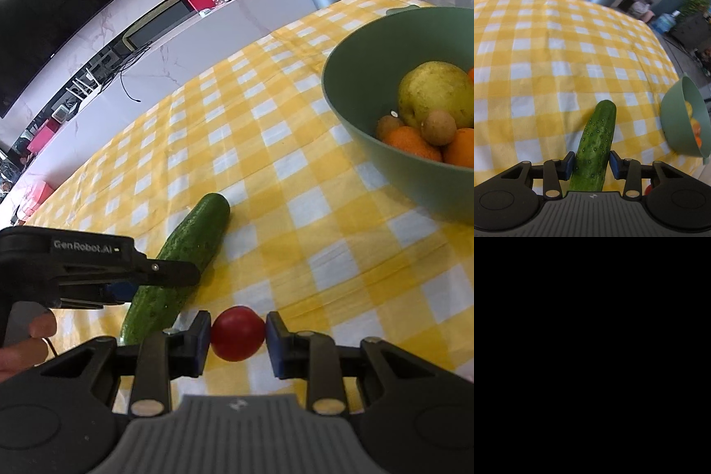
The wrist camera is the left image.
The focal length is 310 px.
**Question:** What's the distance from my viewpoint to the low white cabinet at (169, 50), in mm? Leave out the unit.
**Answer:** 1396

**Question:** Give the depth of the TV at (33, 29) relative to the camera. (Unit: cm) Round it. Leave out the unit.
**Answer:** 121

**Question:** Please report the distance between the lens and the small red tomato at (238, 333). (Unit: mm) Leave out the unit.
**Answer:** 133

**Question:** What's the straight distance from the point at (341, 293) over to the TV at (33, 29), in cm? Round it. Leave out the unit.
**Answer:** 205

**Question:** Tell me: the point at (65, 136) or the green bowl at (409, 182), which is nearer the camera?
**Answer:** green bowl at (409, 182)

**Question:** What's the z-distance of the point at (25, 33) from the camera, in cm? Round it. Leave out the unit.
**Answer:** 120

